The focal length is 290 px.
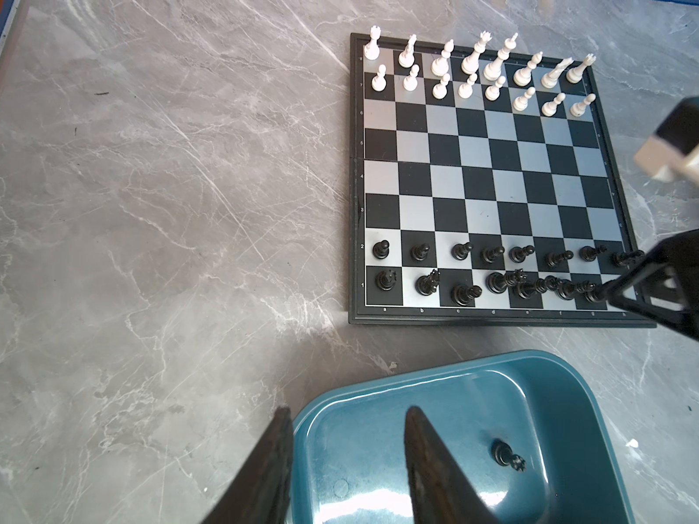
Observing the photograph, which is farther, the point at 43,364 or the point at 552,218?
the point at 552,218

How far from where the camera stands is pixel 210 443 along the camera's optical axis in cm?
25.0

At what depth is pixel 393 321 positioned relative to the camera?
10.65 inches

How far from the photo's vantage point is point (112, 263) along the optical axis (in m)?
0.275

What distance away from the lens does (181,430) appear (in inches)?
9.86

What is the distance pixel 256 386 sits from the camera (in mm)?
265

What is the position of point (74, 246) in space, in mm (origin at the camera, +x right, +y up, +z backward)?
(-258, 13, -275)

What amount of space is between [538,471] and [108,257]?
1.440 feet

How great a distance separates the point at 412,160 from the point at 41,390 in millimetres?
386

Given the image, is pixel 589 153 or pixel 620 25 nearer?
pixel 589 153

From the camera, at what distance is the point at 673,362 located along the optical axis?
0.316 m

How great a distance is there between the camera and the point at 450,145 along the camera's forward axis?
32.3 cm

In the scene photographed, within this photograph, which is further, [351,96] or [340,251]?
[351,96]

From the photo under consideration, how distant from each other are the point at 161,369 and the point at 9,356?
0.123 meters

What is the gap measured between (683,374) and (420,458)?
41.6 centimetres

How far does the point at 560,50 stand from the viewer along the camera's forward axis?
16.14 inches

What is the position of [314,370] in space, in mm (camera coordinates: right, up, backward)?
(-33, -94, -273)

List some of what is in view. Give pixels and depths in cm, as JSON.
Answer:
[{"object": "board", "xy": [485, 181], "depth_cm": 31.8}]
